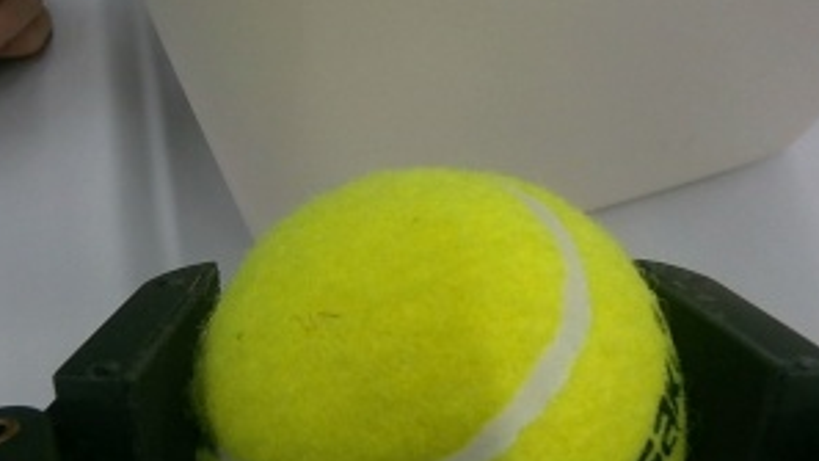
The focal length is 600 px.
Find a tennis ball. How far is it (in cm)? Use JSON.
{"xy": [439, 393], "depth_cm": 6.7}
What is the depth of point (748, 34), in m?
0.168
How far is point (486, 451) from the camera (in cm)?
6.5
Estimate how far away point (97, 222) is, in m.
0.255
